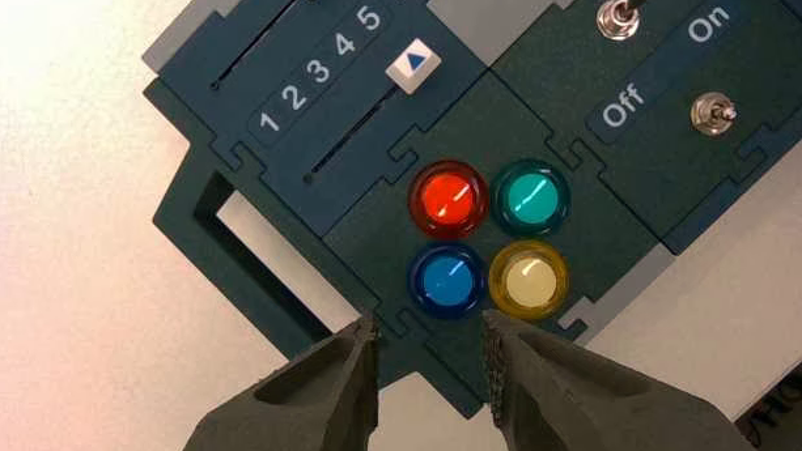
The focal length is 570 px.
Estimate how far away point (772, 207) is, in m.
0.304
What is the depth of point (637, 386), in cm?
8.2
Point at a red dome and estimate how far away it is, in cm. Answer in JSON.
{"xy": [448, 198], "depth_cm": 22.6}
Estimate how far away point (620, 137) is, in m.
0.229
